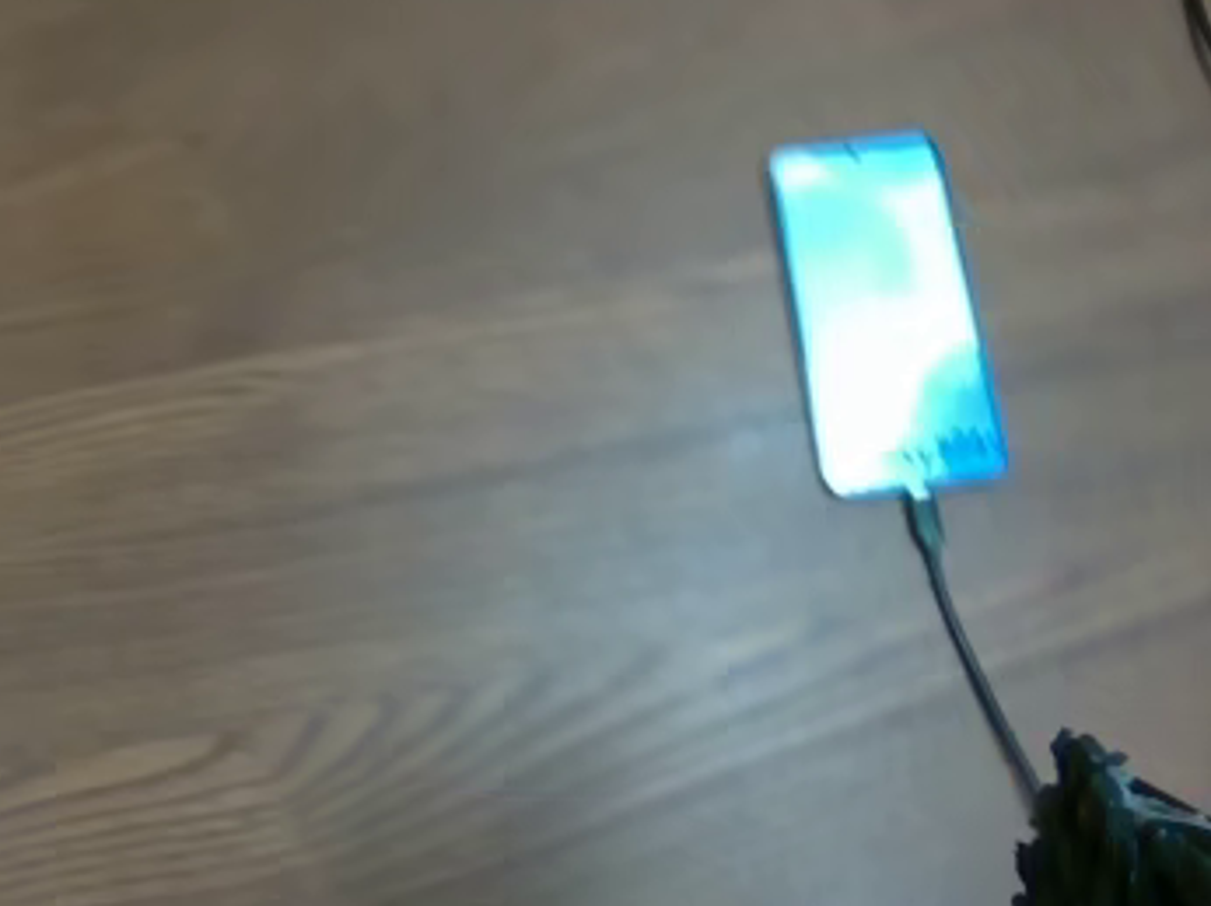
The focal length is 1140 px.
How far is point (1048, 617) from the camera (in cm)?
45.9
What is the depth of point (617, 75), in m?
0.55
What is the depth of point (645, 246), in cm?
51.9
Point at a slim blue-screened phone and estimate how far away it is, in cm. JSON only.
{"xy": [904, 414], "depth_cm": 48.3}
